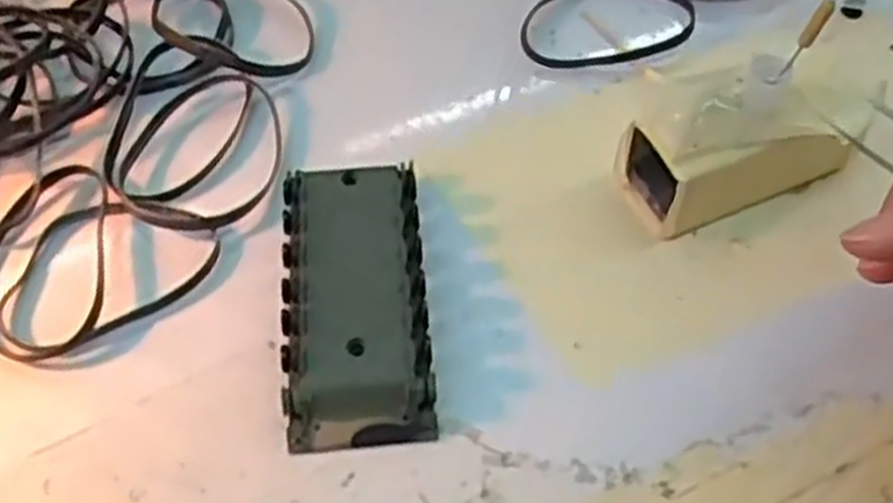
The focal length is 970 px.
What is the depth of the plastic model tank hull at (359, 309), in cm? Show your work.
Opposite edges: (341, 168), (362, 447)
Real size ~ 8.6 cm
Size in the image = sqrt((362 - 341)**2 + (447 - 168)**2) = 280 px
Distance from the camera = focal length * real size / size in the image = 970 * 8.6 / 280 = 29.8 cm
